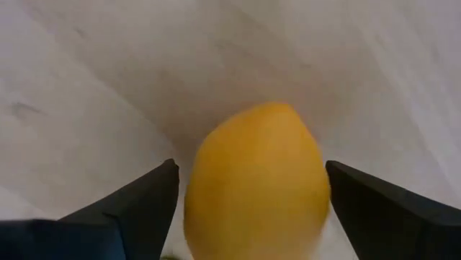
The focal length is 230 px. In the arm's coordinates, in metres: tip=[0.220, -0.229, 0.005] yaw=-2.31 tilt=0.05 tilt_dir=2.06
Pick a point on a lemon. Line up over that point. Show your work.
Lemon: at (256, 180)
Where the gripper would land: (254, 170)
Error right in the picture ≈ -0.003 m
Error up in the picture ≈ 0.016 m (measured parallel to the ground, though from here the point appears below the landing spot)
Picture right, in the arm's axes = (cos(yaw), sin(yaw)) = (cos(-2.31), sin(-2.31)) = (-0.674, -0.739)
Picture up, in the arm's axes = (-sin(yaw), cos(yaw)) = (0.739, -0.674)
Move = error right · picture right + error up · picture up = -0.003 · (-0.674, -0.739) + 0.016 · (0.739, -0.674) = (0.014, -0.009) m
New position = tip + move = (0.220, -0.229) + (0.014, -0.009) = (0.234, -0.238) m
Length of the move = √(0.014² + (-0.009)²) = 0.017 m
Lined up before moving (within 0.02 m)? 0.017 < 0.02, so yes
